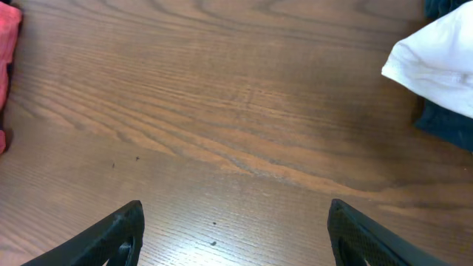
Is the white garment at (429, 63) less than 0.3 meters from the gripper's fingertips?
Yes
